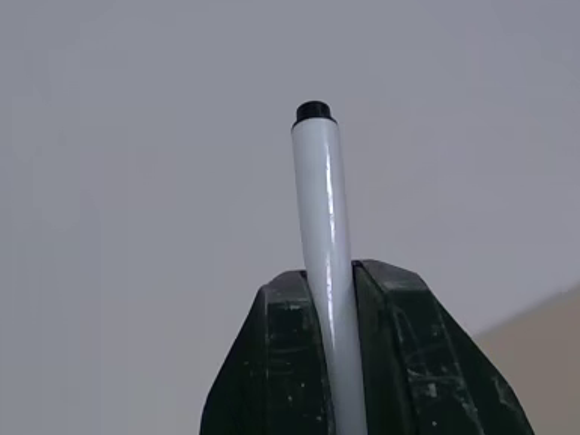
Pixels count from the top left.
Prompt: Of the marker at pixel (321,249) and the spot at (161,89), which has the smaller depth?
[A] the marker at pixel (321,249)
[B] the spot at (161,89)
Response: [A] the marker at pixel (321,249)

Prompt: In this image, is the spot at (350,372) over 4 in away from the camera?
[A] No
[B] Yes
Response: [A] No

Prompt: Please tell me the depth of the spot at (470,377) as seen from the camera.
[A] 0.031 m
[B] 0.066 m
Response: [B] 0.066 m

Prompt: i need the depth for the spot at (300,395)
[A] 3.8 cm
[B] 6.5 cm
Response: [B] 6.5 cm

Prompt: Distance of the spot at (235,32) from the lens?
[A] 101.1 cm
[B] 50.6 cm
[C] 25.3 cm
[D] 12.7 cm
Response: [B] 50.6 cm

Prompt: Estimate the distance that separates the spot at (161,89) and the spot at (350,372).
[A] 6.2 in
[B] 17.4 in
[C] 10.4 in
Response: [B] 17.4 in

